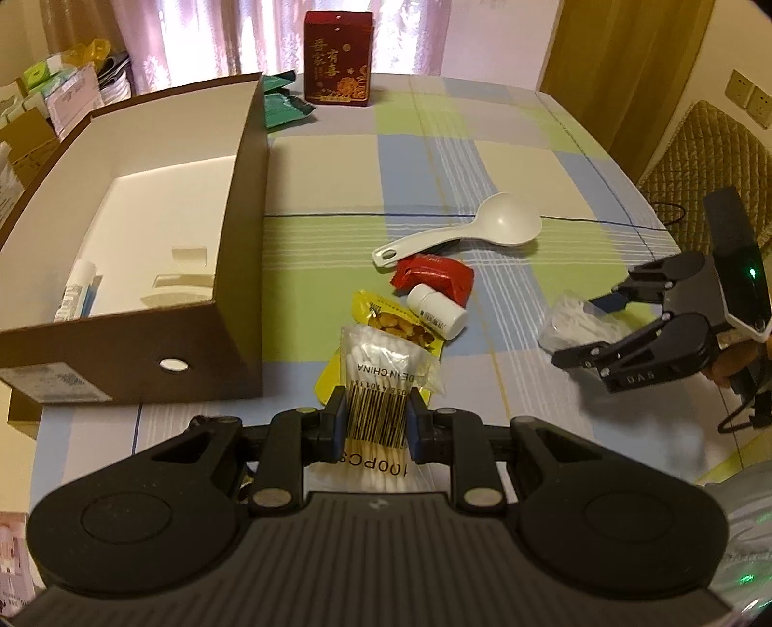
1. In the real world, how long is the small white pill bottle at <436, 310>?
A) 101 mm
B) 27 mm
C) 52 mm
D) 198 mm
C)
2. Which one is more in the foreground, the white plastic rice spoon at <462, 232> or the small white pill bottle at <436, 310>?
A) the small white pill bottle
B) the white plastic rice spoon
A)
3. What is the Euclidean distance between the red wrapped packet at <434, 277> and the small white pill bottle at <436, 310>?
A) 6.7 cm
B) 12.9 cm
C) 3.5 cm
C)
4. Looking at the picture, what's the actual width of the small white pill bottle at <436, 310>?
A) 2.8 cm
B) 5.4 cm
A)
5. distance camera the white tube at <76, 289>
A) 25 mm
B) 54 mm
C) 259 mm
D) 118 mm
C)
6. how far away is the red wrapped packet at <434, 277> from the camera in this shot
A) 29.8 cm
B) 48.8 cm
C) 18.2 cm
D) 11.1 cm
A)
